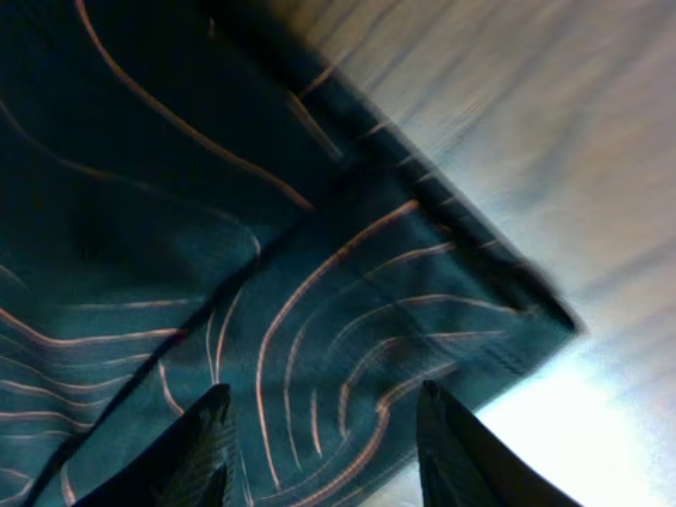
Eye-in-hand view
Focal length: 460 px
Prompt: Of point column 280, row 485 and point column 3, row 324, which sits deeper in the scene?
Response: point column 280, row 485

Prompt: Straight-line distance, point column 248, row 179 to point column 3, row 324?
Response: around 7.0 cm

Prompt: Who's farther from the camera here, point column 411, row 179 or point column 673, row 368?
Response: point column 673, row 368

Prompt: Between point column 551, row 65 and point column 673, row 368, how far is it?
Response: around 11.3 cm

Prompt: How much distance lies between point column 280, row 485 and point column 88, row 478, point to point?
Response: around 5.9 cm

